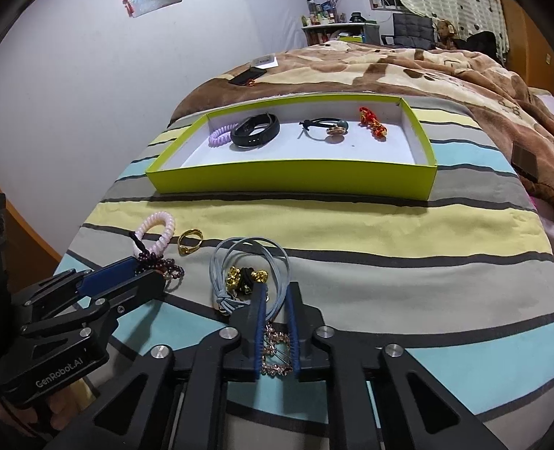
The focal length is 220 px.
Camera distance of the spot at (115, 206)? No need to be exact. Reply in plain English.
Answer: About 256 mm from the camera.
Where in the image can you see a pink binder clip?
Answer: The camera can't see the pink binder clip from here.
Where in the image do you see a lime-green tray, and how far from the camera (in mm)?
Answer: (294, 180), 168 mm
